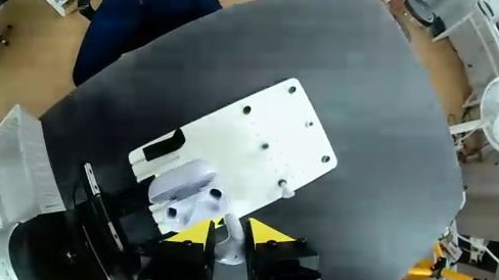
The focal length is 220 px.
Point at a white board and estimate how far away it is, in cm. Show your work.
Pixel: (277, 118)
Opposite edges: (211, 113), (256, 209)
Span in pixels = sqrt((256 - 211)^2 + (209 - 113)^2) = 106 px
Physical span: about 15.8 cm
Distance from the camera = focal length * physical span / span in pixels = 220 * 15.8 / 106 = 32.8 cm
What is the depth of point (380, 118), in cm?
34.3
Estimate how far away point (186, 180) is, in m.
0.13
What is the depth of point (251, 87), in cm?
33.8
